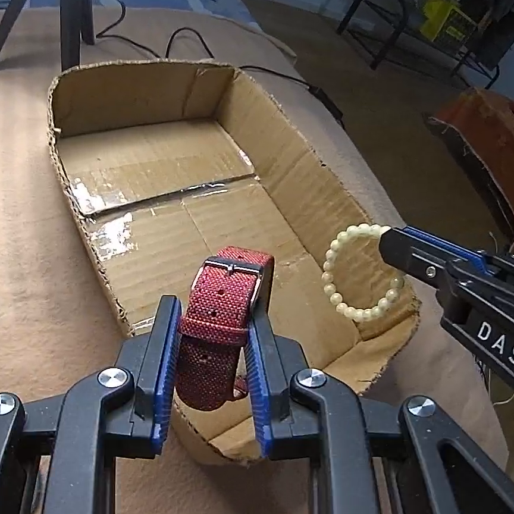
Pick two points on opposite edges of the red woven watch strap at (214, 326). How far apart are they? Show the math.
Physical size ≈ 2.1 cm
Edge pixels: (181, 318), (247, 335)
Size in pixels = √((247 − 181)² + (335 − 318)²) = 68 px
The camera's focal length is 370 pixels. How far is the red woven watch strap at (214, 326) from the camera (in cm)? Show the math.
Depth = focal length × physical size ÷ size in pixels = 370 × 2.1 ÷ 68 = 11.4 cm
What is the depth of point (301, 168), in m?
0.276
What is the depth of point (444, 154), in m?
1.293
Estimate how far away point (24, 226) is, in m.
0.224
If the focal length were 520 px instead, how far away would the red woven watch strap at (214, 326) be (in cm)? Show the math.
Depth = focal length × physical size ÷ size in pixels = 520 × 2.1 ÷ 68 = 16.1 cm
